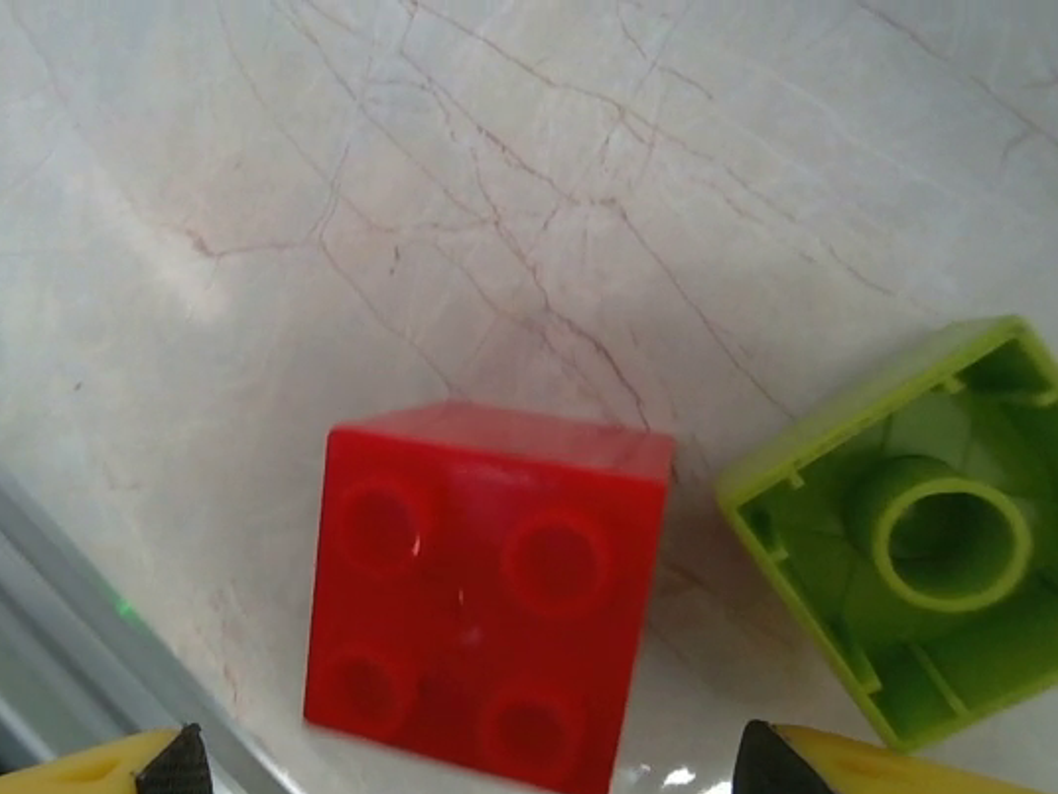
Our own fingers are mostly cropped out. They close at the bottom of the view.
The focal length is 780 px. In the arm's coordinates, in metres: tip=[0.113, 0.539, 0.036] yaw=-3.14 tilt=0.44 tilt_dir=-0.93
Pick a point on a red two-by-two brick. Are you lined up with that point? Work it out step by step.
Red two-by-two brick: pixel (487, 592)
Going straight down, the gripper lands at: (507, 700)
Offset right in the image: about 0.007 m (as if seen from straight overhead; perspective puts the point's pixel left of the landing spot)
Offset up in the image: about 0.027 m
Image right, in the arm's axes = (cos(yaw), sin(yaw)) = (cos(-3.14), sin(-3.14)) = (-1.000, -0.002)
Image up, in the arm's axes = (-sin(yaw), cos(yaw)) = (0.002, -1.000)
Move = offset right * image right + offset up * image up = 0.007 * (-1.000, -0.002) + 0.027 * (0.002, -1.000) = (-0.007, -0.027) m
New position = tip + move = (0.113, 0.539) + (-0.007, -0.027) = (0.106, 0.512) m
Length of the move = sqrt((-0.007)^2 + (-0.027)^2) = 0.028 m
Lined up (within 0.02 m)? 0.028 >= 0.02, so no
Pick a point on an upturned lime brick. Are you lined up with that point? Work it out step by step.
Upturned lime brick: pixel (930, 532)
Going straight down, the gripper lands at: (507, 700)
Offset right in the image: about 0.052 m
Offset up in the image: about 0.028 m
Image right, in the arm's axes = (cos(yaw), sin(yaw)) = (cos(-3.14), sin(-3.14)) = (-1.000, -0.002)
Image up, in the arm's axes = (-sin(yaw), cos(yaw)) = (0.002, -1.000)
Move = offset right * image right + offset up * image up = 0.052 * (-1.000, -0.002) + 0.028 * (0.002, -1.000) = (-0.052, -0.028) m
New position = tip + move = (0.113, 0.539) + (-0.052, -0.028) = (0.061, 0.511) m
Length of the move = sqrt((-0.052)^2 + (-0.028)^2) = 0.059 m
Lined up (within 0.02 m)? 0.059 >= 0.02, so no
